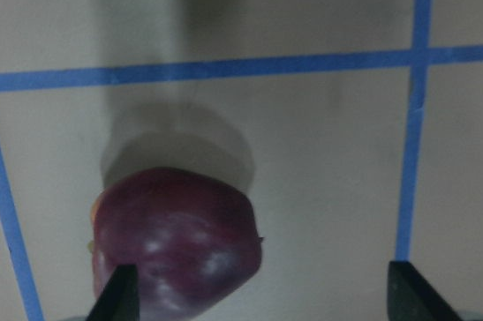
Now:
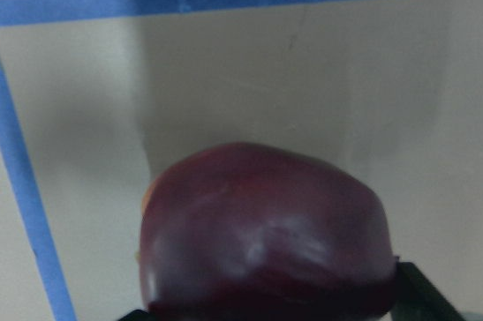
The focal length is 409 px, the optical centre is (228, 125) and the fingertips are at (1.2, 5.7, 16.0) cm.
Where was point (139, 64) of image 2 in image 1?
[84, 118]
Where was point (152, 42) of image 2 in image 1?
[93, 103]
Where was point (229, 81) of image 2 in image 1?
[147, 129]
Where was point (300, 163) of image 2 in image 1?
[199, 178]
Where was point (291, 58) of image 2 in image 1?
[190, 114]
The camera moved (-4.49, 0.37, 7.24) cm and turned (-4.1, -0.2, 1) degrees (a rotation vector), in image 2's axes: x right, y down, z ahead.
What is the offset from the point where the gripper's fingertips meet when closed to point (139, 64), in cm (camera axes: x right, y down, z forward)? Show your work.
In image 1: (84, 118)
Lens distortion: small
Without the rotation = (84, 118) rotated by (4.1, 0.2, -1) degrees = (85, 91)
Disparity in x = 85 - 139 = -54 px
Pixels from centre = 85 - 228 = -143 px
Depth = (focal length * move right - pixels from centre * move ahead) / disparity = (409 * (-4.49) - (-143) * 7.24) / (-54) = (-1836.41 - (-1035.32)) / (-54) = -801.09 / (-54) = 14.8 cm
Right of the camera = (x - centre x) * depth / focal length = (139 - 228) * 14.8 / 409 = -3.2 cm
Down from the camera = (y - centre y) * depth / focal length = (64 - 125) * 14.8 / 409 = -2.2 cm
From the fingertips = (right, down, depth) - fingertips = (-3.2, -2.2, 14.8) - (1.2, 5.7, 16.0) = (-4.4, -7.9, -1.2) cm
Between the fingers? no
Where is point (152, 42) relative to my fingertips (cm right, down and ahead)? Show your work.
In image 1: (93, 103)
Lens distortion: small
Without the rotation = (93, 103) rotated by (4.1, 0.2, -1) degrees = (93, 76)
Disparity in x = 93 - 152 = -59 px
Pixels from centre = 93 - 228 = -135 px
Depth = (focal length * move right - pixels from centre * move ahead) / disparity = (409 * (-4.49) - (-135) * 7.24) / (-59) = (-1836.41 - (-977.4)) / (-59) = -859.01 / (-59) = 14.6 cm
Right of the camera = (x - centre x) * depth / focal length = (152 - 228) * 14.6 / 409 = -2.7 cm
Down from the camera = (y - centre y) * depth / focal length = (42 - 125) * 14.6 / 409 = -3.0 cm
From the fingertips = (right, down, depth) - fingertips = (-2.7, -3.0, 14.6) - (1.2, 5.7, 16.0) = (-3.9, -8.7, -1.4) cm
Between the fingers? no
